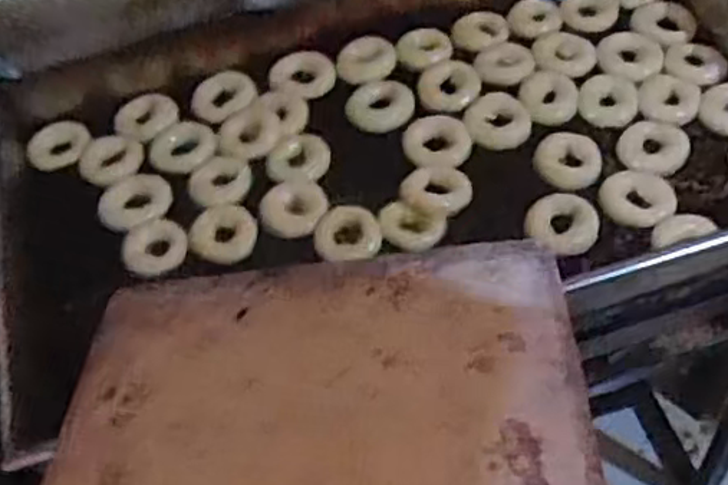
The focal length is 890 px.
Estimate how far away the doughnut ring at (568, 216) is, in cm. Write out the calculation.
Edges: (524, 224), (600, 224)
Physical size ≈ 7.8 cm
Apparent size = 600 - 524 = 76 px
Depth = focal length * physical size / apparent size = 890 * 7.8 / 76 = 91.3 cm
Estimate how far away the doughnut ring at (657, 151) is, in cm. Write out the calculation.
Edges: (615, 148), (690, 148)
Physical size ≈ 8.2 cm
Apparent size = 690 - 615 = 75 px
Depth = focal length * physical size / apparent size = 890 * 8.2 / 75 = 97.3 cm
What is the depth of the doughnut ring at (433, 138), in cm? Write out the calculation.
Edges: (402, 142), (473, 142)
Physical size ≈ 7.8 cm
Apparent size = 473 - 402 = 71 px
Depth = focal length * physical size / apparent size = 890 * 7.8 / 71 = 97.8 cm
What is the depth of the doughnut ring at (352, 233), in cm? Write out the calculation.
Edges: (313, 235), (382, 235)
Physical size ≈ 7.2 cm
Apparent size = 382 - 313 = 69 px
Depth = focal length * physical size / apparent size = 890 * 7.2 / 69 = 92.9 cm
